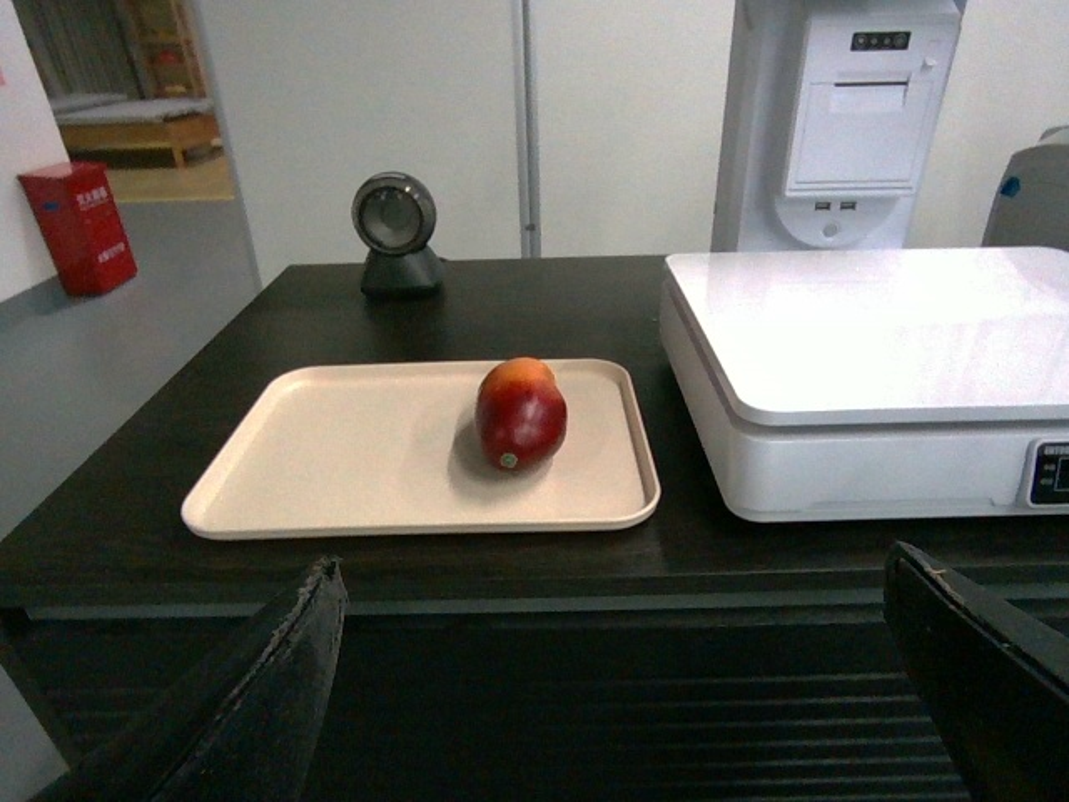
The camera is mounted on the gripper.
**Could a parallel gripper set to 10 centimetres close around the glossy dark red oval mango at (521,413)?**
Yes.

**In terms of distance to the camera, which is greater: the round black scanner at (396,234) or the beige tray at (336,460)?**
The round black scanner.

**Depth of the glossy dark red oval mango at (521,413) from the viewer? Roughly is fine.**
About 44 centimetres.

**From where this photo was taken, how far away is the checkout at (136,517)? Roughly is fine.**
About 44 centimetres.

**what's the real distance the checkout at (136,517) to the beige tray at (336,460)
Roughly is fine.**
About 13 centimetres.

